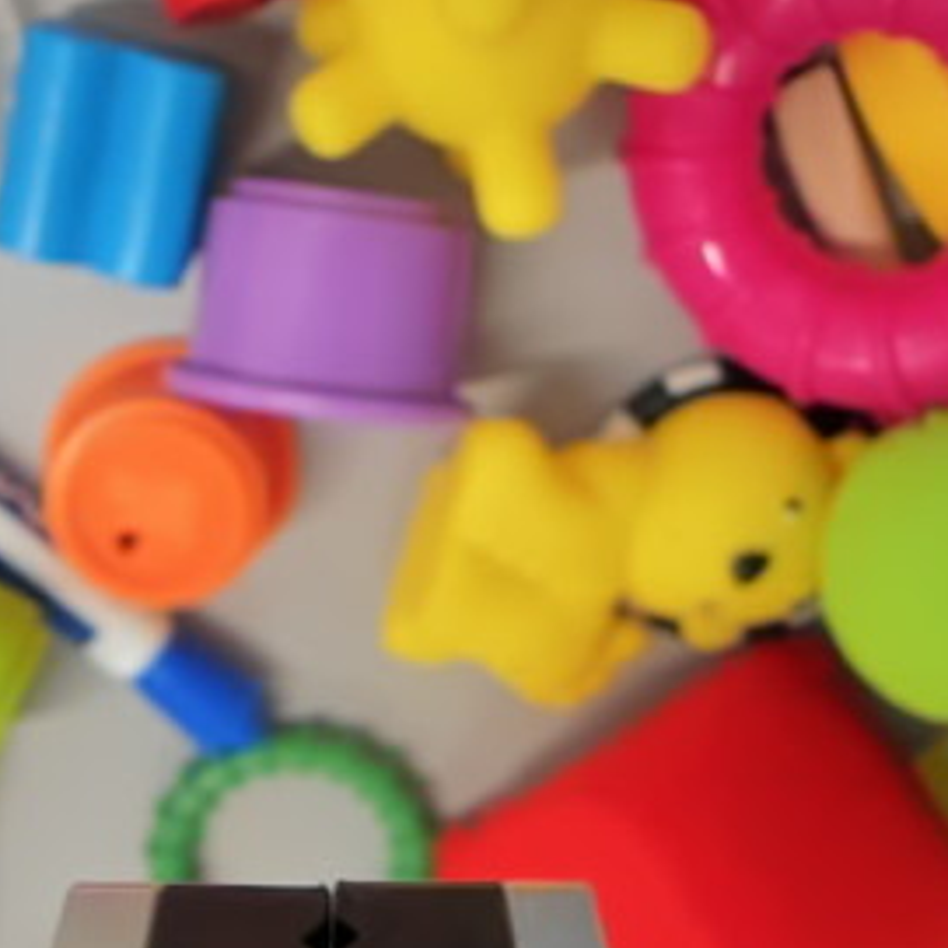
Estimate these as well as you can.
### Measure the width of the blue lobed block located at x=113, y=124 from the image.
Around 0.036 meters

### Estimate the purple round cup located at x=341, y=292's real width, not how big it looks in the image.
Around 0.048 meters

### Judging from the image, how far is the red block located at x=788, y=904 from the purple round cup located at x=341, y=292?
Around 0.141 meters

### The yellow toy located at x=487, y=1 to the blue lobed block located at x=113, y=124, how far?
Around 0.073 meters

